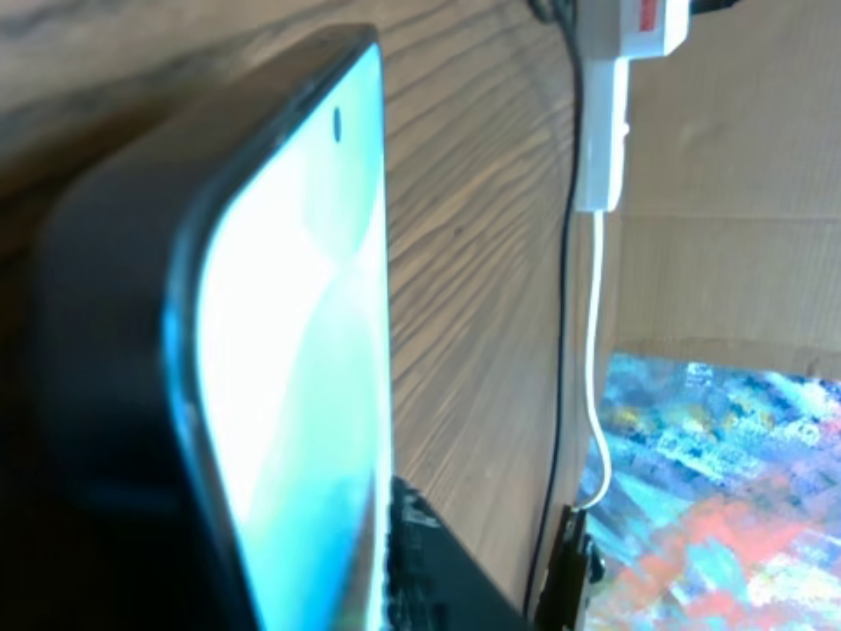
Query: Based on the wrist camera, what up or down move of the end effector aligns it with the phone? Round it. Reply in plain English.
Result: Just 4cm up.
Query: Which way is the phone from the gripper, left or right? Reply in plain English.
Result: My answer: left.
